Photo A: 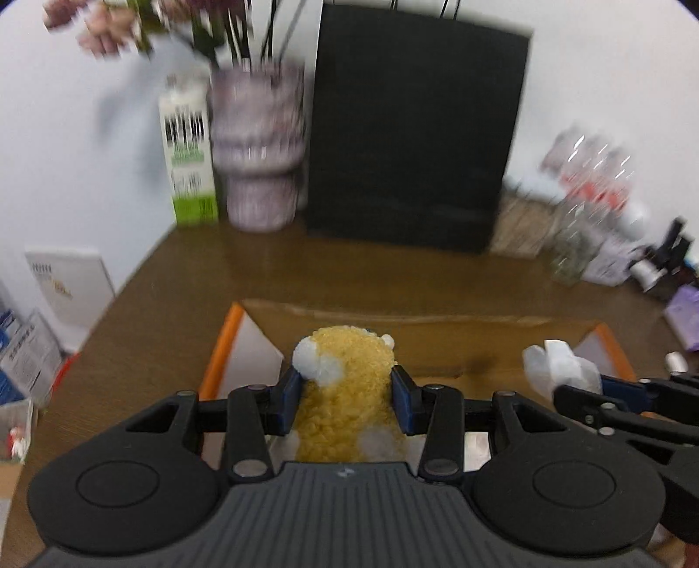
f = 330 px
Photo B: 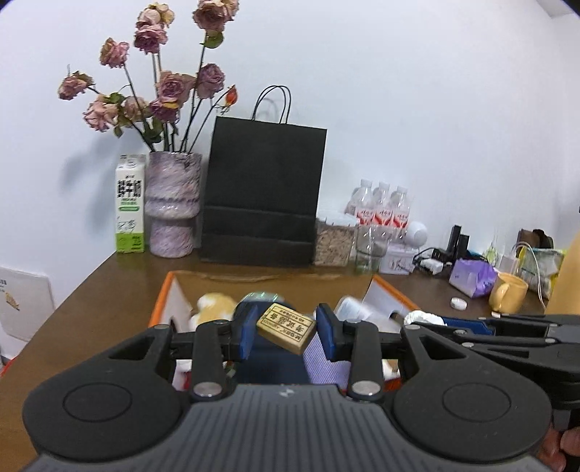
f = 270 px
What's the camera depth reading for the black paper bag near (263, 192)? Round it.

59 centimetres

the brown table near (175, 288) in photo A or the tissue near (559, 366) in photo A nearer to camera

The tissue

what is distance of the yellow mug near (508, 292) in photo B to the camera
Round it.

46 centimetres

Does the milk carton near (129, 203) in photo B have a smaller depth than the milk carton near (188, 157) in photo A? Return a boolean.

False

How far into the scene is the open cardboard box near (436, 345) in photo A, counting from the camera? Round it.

25 centimetres

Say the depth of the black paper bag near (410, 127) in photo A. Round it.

35 centimetres

